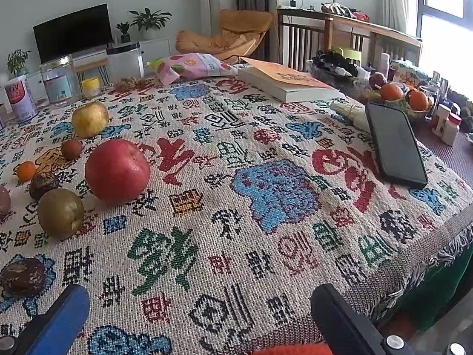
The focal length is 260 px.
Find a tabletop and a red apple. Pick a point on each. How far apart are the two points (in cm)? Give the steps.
Tabletop: pixel (237, 241), depth ≈ 22.4 cm
Red apple: pixel (117, 171), depth ≈ 23.4 cm
Difference across the image ≈ 12.6 cm
Depth difference = 23.4 - 22.4 = 1.0 cm
Straight-line distance = sqrt(difference across the image^2 + depth difference^2) = sqrt(12.6^2 + 1.0^2) = 12.6 cm
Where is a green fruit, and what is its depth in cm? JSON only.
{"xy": [61, 213], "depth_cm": 21.7}
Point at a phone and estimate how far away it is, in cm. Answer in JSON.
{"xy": [395, 144], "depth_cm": 28.5}
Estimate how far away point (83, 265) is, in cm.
21.6
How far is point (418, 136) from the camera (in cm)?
50.3
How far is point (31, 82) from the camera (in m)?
2.24
